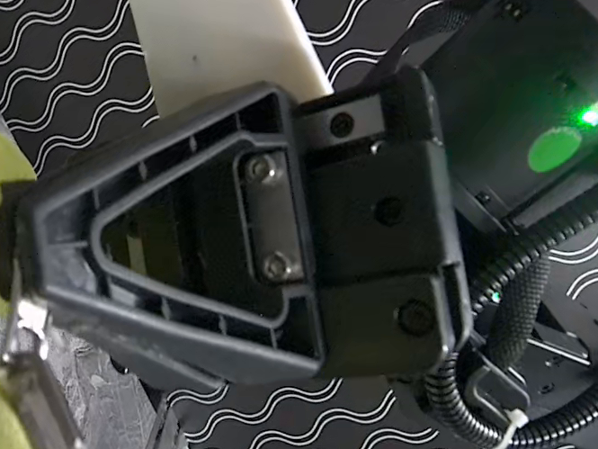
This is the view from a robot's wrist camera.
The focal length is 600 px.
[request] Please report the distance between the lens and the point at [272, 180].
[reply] 5.5 inches.
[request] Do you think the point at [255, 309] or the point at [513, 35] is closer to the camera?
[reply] The point at [255, 309].
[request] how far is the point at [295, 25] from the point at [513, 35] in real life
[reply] 3.1 inches.
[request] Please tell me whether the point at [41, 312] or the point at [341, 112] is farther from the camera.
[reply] The point at [341, 112].
